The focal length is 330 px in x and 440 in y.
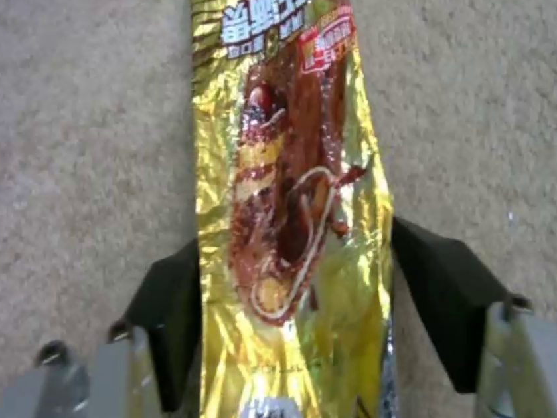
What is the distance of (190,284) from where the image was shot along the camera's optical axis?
10.6 cm

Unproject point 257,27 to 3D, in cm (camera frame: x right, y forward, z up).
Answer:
(-1.0, 15.6, 6.5)

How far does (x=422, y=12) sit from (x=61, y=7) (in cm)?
19.0

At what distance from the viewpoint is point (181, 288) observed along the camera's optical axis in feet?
0.320

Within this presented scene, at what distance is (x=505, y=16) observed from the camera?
164 millimetres

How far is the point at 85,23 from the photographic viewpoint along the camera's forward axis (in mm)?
171

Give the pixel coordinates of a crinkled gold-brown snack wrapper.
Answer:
(293, 224)

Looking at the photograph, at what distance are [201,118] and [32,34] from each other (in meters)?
0.105

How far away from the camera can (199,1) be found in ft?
0.532

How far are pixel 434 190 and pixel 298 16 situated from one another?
0.279 ft

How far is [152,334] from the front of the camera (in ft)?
0.275

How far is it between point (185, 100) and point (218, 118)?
2.7 cm

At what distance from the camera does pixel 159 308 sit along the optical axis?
0.290ft

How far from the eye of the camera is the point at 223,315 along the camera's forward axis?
11.2 centimetres

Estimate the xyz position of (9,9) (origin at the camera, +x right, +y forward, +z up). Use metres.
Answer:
(-0.142, 0.172, 0.079)
